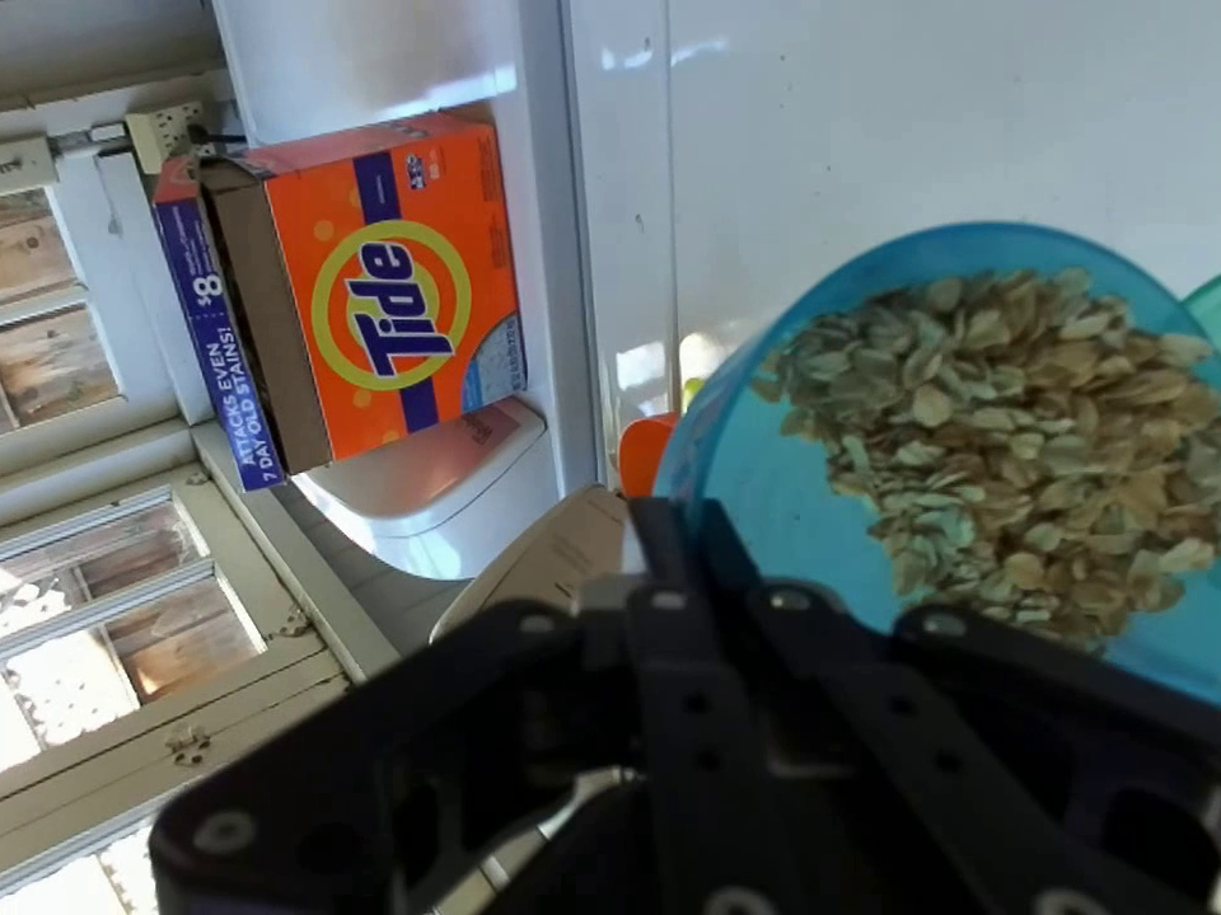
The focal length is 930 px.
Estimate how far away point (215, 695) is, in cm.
104.2
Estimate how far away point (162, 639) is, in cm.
127.7
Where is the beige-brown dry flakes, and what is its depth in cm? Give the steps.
Pixel: (1029, 458)
Endpoints: (919, 285), (1156, 613)
Size in pixels = sqrt((1156 - 919)**2 + (613 - 285)**2) = 405 px
Actual size ~ 7.5 cm
Depth = focal length * actual size / size in pixels = 930 * 7.5 / 405 = 17.2 cm
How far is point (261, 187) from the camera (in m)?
0.621
